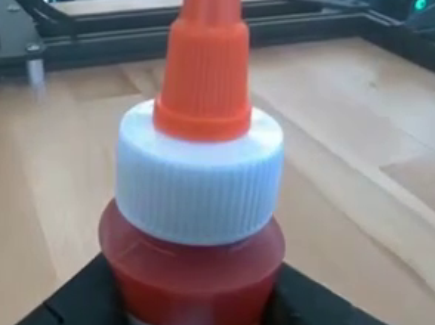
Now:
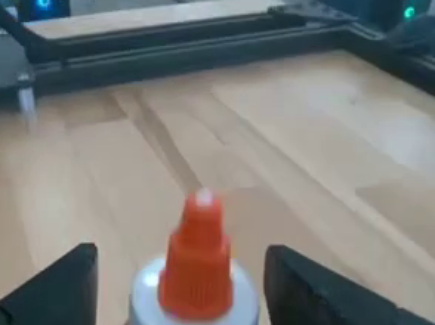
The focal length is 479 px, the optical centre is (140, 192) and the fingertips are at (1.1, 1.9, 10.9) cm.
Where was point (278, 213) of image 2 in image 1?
[302, 187]
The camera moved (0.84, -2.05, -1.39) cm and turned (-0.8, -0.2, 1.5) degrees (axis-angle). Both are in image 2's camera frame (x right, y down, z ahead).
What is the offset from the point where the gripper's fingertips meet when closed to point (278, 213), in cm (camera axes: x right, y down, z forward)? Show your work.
In image 1: (302, 187)
Lens distortion: small
With the camera's turn undone = (302, 187) rotated by (0.8, 0.2, -1.5) degrees = (304, 176)
Parallax in y = 176 − 213 = -37 px
Pixels from centre = 176 − 192 = -16 px
Depth = (focal length × move down − pixels from centre × move ahead) / parallax = (479 × (-2.05) − (-16) × (-1.39)) / (-37) = (-981.95 − 22.24) / (-37) = -1004.19 / (-37) = 27.1 cm
Right of the camera = (x − centre x) × depth / focal length = (278 − 140) × 27.1 / 479 = 7.8 cm
Down from the camera = (y − centre y) × depth / focal length = (213 − 192) × 27.1 / 479 = 1.2 cm
Offset = (right, down, depth) − fingertips = (7.8, 1.2, 27.1) − (1.1, 1.9, 10.9) = (6.7, -0.7, 16.2) cm
Between the fingers? no
